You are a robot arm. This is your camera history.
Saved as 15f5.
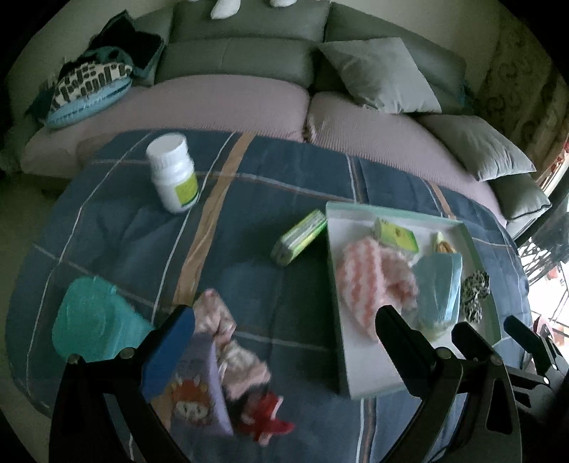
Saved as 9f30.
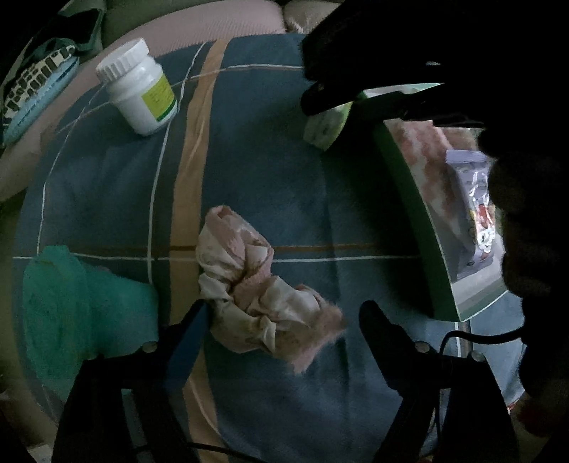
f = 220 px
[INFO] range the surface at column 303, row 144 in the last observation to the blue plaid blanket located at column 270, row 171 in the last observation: 37 mm
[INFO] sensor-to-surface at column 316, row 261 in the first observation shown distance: 258 mm
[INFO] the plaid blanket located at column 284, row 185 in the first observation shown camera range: 317 mm
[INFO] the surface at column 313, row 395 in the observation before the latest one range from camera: 174 mm
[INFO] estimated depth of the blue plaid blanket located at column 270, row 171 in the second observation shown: 153 mm
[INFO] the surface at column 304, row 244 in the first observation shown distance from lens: 227 mm
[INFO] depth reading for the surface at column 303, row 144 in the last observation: 159 mm
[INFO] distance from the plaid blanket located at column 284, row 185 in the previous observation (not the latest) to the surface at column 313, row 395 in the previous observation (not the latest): 275 mm
